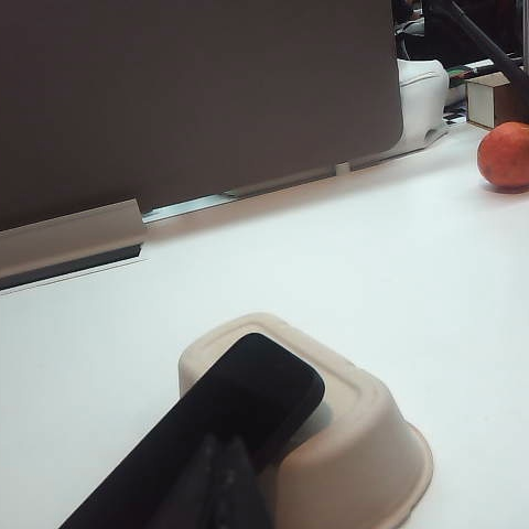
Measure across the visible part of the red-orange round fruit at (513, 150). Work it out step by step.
Physical size ≈ 7.7 cm
Opposite edges: (513, 122), (513, 186)
Apparent size = 186 − 122 = 64 px
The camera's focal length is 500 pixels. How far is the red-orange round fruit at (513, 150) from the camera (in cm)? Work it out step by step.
Distance from the camera = focal length × physical size / apparent size = 500 × 7.7 / 64 = 60.2 cm
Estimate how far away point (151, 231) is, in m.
0.782
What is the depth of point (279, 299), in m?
0.503
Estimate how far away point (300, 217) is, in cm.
70.0
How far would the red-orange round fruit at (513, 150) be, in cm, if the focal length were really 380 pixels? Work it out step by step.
Distance from the camera = focal length × physical size / apparent size = 380 × 7.7 / 64 = 45.7 cm
